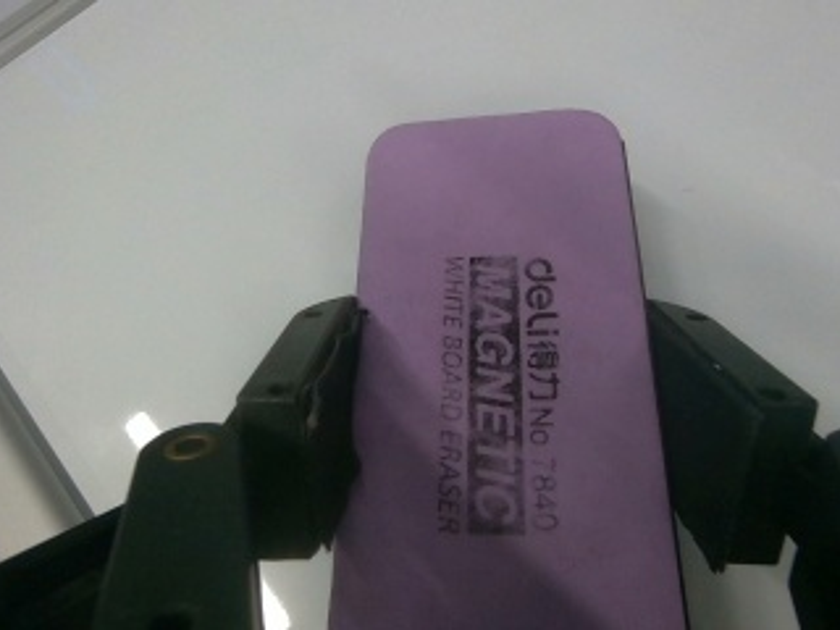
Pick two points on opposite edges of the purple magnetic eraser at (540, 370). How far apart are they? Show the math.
True span ≈ 4.2 cm
Edges: (360, 370), (649, 370)
Span in the image = 649 − 360 = 289 px
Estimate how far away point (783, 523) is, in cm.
6.8
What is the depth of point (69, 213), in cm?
15.7
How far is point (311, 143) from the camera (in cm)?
15.5
